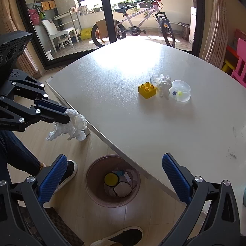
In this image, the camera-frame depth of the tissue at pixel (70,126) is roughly 160 millimeters.
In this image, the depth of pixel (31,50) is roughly 1028 millimeters.
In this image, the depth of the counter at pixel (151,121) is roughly 231 millimeters.
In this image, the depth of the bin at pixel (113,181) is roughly 547 millimeters.
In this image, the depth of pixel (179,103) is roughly 252 millimeters.
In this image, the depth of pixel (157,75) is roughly 318 millimeters.
